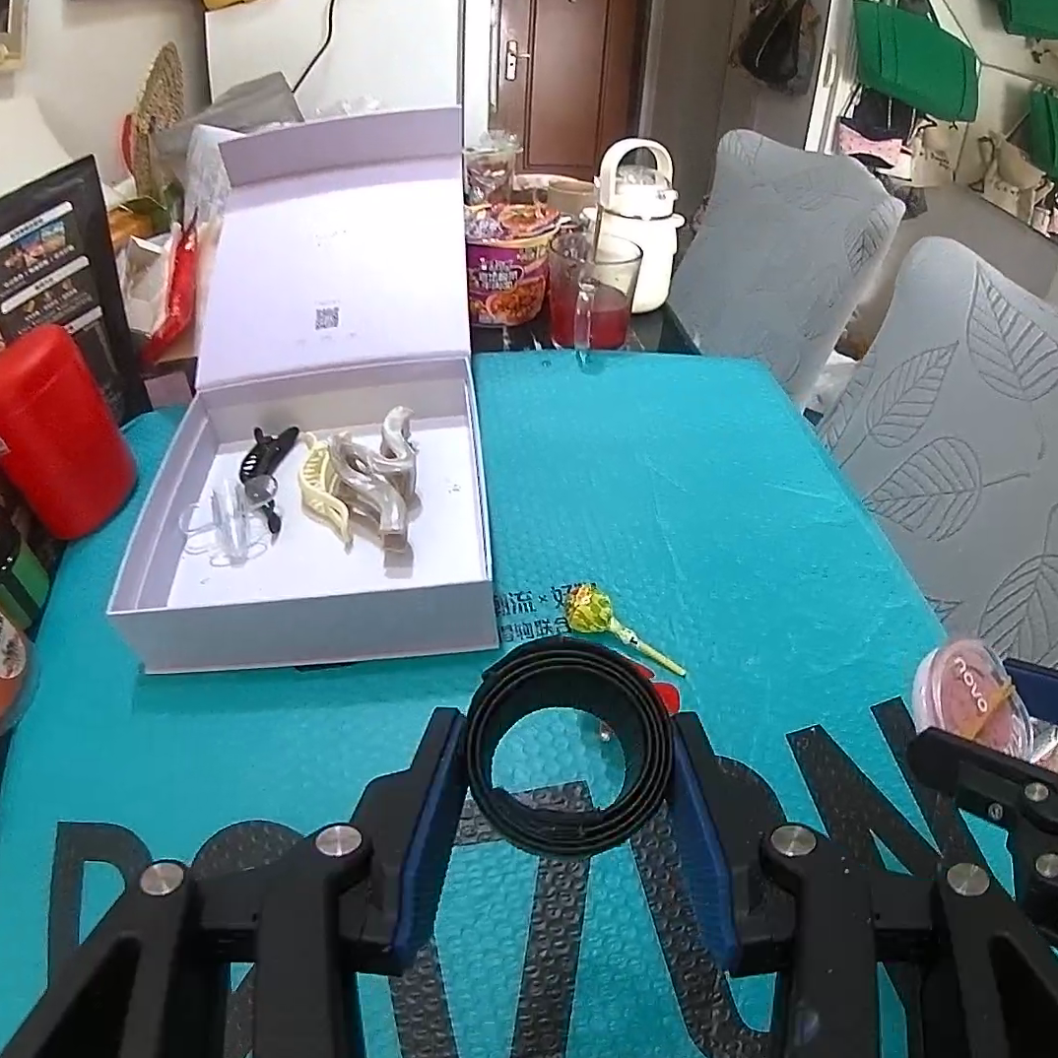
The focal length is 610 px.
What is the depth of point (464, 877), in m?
0.251
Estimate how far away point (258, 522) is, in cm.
38.4
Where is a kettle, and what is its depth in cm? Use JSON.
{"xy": [635, 197], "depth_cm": 52.9}
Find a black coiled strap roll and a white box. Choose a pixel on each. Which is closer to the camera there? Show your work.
Black coiled strap roll: pixel (548, 673), depth ≈ 11.7 cm
White box: pixel (340, 286), depth ≈ 42.2 cm
Comparison: 11.7 < 42.2
Closer: black coiled strap roll
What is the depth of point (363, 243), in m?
0.429
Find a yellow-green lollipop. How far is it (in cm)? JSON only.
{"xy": [591, 615], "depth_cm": 33.2}
